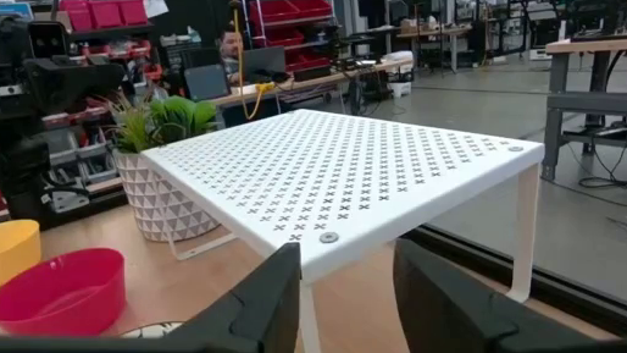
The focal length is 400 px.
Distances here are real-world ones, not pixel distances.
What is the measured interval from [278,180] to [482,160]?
0.139m

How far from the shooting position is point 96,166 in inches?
82.08

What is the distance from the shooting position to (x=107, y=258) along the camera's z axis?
0.408 meters

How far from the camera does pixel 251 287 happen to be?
0.247ft

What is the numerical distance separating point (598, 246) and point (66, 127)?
2.611 meters

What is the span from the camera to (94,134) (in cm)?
207.2

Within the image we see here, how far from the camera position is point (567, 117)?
2.674 metres

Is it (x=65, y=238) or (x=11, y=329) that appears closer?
(x=11, y=329)

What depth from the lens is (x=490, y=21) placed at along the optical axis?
5.076 metres

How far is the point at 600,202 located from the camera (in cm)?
212.9

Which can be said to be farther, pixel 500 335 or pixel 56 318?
pixel 56 318

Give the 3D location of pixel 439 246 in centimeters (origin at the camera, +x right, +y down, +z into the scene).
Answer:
(13.1, 7.3, 41.1)

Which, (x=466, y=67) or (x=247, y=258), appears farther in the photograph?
(x=466, y=67)

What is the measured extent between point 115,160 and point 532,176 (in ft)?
1.530

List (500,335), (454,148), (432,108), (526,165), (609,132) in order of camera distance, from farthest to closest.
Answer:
1. (432,108)
2. (609,132)
3. (454,148)
4. (526,165)
5. (500,335)

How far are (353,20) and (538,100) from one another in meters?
2.289

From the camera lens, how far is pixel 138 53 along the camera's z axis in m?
2.083

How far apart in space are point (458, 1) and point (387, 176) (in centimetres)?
556.6

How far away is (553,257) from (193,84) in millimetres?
2013

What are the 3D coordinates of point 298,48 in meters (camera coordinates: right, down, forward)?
(-0.188, -1.542, 4.813)

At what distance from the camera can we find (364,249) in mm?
195

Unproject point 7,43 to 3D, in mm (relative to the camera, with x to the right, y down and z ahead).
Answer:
(-382, -166, 486)

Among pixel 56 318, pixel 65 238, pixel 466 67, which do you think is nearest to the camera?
pixel 56 318
